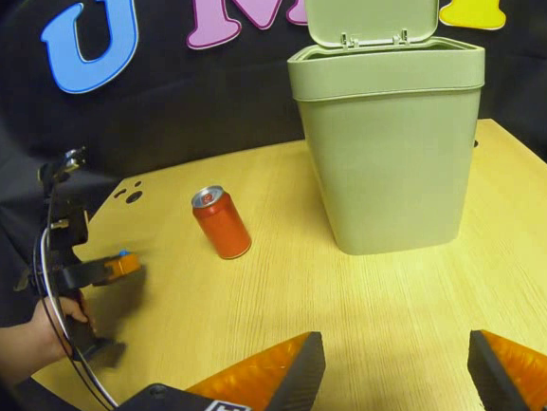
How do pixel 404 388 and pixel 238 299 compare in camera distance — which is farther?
pixel 238 299

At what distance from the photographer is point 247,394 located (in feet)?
0.308

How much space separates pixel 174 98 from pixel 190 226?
1.108 ft

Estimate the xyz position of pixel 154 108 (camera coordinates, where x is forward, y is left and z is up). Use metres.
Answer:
(0.691, 0.321, 0.258)

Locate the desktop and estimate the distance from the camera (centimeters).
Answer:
[544,258], 27.0 centimeters

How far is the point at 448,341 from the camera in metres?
0.251

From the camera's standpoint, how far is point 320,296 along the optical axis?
36.4cm

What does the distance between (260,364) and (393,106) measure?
252 mm

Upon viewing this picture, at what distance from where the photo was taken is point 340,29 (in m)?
0.370

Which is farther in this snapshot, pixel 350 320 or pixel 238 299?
pixel 238 299

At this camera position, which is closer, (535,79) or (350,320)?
(350,320)

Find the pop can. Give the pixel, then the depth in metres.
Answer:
[223,222], 0.444 metres

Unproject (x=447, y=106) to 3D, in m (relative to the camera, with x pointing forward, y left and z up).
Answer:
(0.238, -0.155, 0.108)

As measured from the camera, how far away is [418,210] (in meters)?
0.325

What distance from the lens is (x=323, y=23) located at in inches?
14.54

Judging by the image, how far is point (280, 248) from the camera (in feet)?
1.527

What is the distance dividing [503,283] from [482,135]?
442mm

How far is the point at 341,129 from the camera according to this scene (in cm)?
28.0

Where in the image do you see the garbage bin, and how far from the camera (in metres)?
[387, 153], 0.286 metres

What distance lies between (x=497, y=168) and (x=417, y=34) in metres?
0.316
